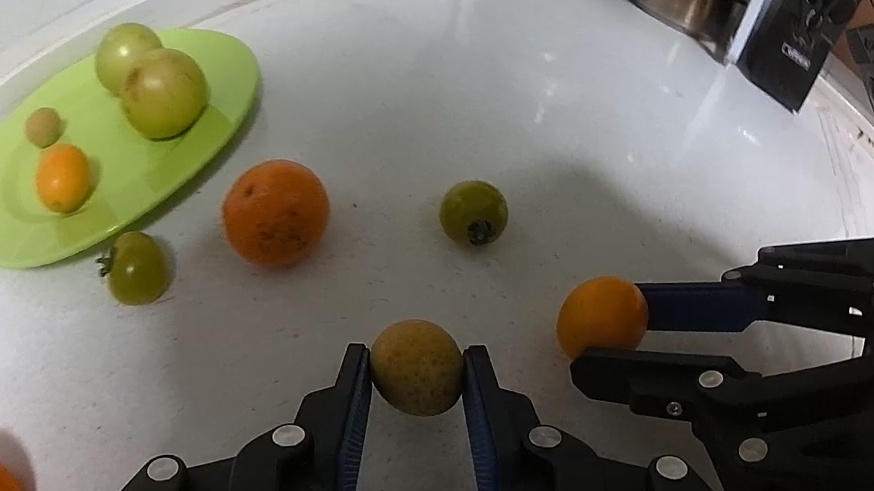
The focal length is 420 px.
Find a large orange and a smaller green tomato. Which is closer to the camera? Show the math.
Large orange: pixel (277, 206), depth ≈ 14.3 cm
Smaller green tomato: pixel (472, 209), depth ≈ 16.4 cm
Comparison: 14.3 < 16.4
Closer: large orange
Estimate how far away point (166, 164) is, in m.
0.182
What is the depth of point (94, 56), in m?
0.240
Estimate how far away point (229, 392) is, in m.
0.135
